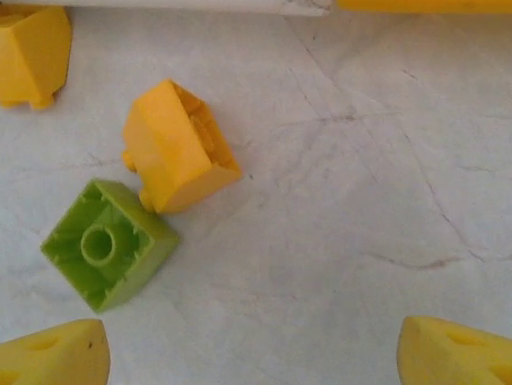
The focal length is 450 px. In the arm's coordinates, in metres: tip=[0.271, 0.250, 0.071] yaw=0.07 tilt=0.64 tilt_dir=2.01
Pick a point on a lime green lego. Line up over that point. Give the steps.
Lime green lego: pixel (107, 245)
Spot straight below the gripper: (297, 301)
Gap right in the image ≈ -0.062 m
Gap up in the image ≈ 0.019 m
Image right, in the arm's axes = (cos(yaw), sin(yaw)) = (cos(0.07), sin(0.07)) = (0.998, 0.070)
Image up, in the arm's axes = (-sin(yaw), cos(yaw)) = (-0.070, 0.998)
Move = gap right · image right + gap up · image up = -0.062 · (0.998, 0.070) + 0.019 · (-0.070, 0.998) = (-0.063, 0.015) m
New position = tip + move = (0.271, 0.250) + (-0.063, 0.015) = (0.208, 0.265) m
Length of the move = √((-0.063)² + 0.015²) = 0.065 m
Lined up to begin with (within 0.02 m)? 0.065 ≥ 0.02, so no
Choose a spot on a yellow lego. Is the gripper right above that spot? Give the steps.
Yellow lego: pixel (178, 152)
Spot straight below the gripper: (297, 301)
Gap right in the image ≈ -0.028 m
Gap up in the image ≈ 0.046 m
Image right, in the arm's axes = (cos(yaw), sin(yaw)) = (cos(0.07), sin(0.07)) = (0.998, 0.070)
Image up, in the arm's axes = (-sin(yaw), cos(yaw)) = (-0.070, 0.998)
Move = gap right · image right + gap up · image up = -0.028 · (0.998, 0.070) + 0.046 · (-0.070, 0.998) = (-0.031, 0.044) m
New position = tip + move = (0.271, 0.250) + (-0.031, 0.044) = (0.240, 0.294) m
Length of the move = √((-0.031)² + 0.044²) = 0.054 m
Lined up (within 0.02 m)? 0.054 ≥ 0.02, so no
